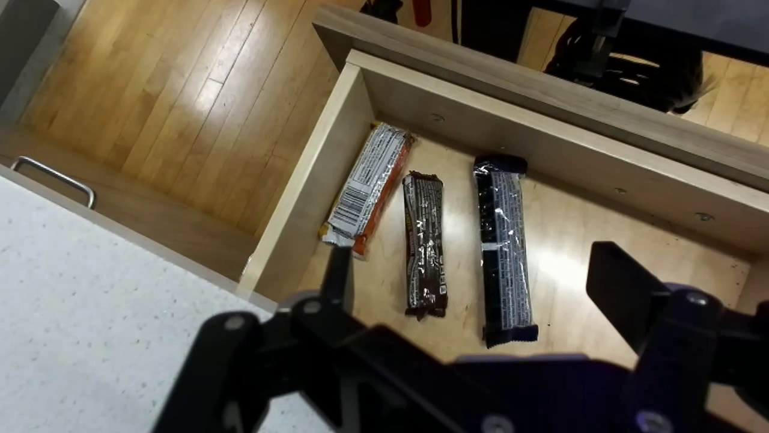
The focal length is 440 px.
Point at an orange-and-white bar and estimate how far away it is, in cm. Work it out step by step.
Position in the image: (368, 186)
Opposite edges: (347, 178), (387, 197)
Size in the image = √((387 - 347)² + (197 - 178)²) = 44 px
Actual size ≈ 3.9 cm
Depth = focal length × actual size / size in the image = 440 × 3.9 / 44 = 39.0 cm
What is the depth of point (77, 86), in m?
1.34
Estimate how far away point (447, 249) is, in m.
0.40
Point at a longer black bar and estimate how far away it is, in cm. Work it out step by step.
Position in the image: (507, 252)
Opposite edges: (500, 156), (511, 342)
Size in the image = √((511 - 500)² + (342 - 156)²) = 186 px
Actual size ≈ 15.8 cm
Depth = focal length × actual size / size in the image = 440 × 15.8 / 186 = 37.4 cm
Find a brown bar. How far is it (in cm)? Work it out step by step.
Position in the image: (426, 247)
Opposite edges: (423, 173), (427, 315)
Size in the image = √((427 - 423)² + (315 - 173)²) = 142 px
Actual size ≈ 12.2 cm
Depth = focal length × actual size / size in the image = 440 × 12.2 / 142 = 37.8 cm
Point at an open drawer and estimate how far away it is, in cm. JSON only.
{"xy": [577, 204], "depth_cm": 38.6}
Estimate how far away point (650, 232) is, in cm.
37.2
